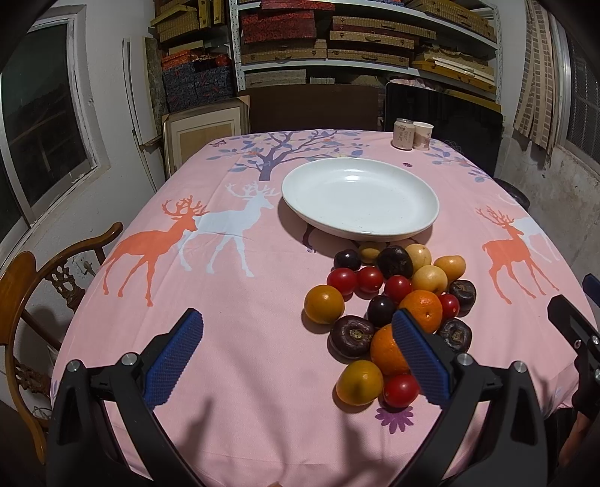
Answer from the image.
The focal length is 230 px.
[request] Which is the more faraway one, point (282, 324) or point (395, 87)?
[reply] Of point (282, 324) and point (395, 87), the one with the larger depth is point (395, 87).
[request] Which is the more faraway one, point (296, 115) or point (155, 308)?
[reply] Of point (296, 115) and point (155, 308), the one with the larger depth is point (296, 115).
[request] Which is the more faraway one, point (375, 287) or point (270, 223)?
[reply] Of point (375, 287) and point (270, 223), the one with the larger depth is point (270, 223).
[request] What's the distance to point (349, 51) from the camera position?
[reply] Judging by eye, point (349, 51) is 100.7cm from the camera.
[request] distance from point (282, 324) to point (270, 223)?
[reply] The distance from point (282, 324) to point (270, 223) is 17.0cm.
